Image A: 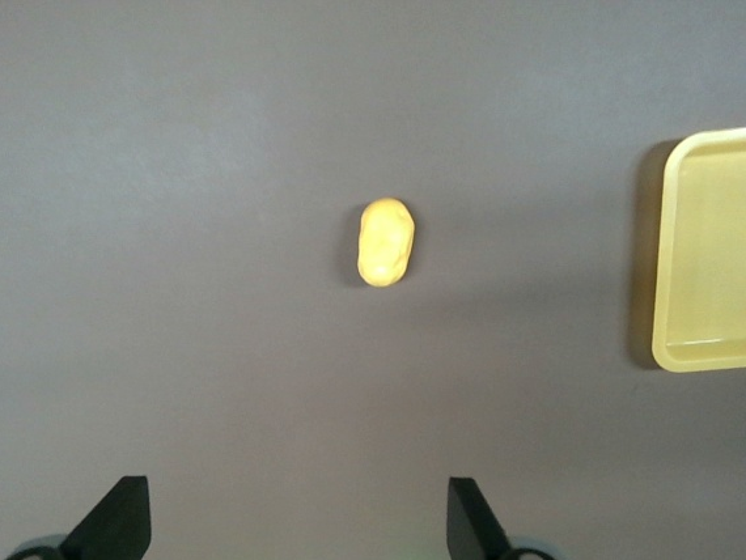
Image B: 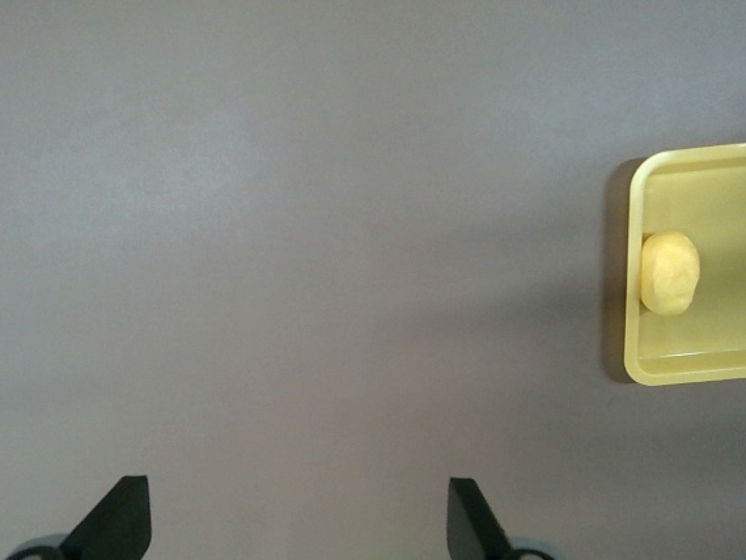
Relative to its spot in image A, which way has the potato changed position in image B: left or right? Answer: right
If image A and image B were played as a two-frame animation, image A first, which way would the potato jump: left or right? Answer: right
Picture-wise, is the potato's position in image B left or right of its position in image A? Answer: right
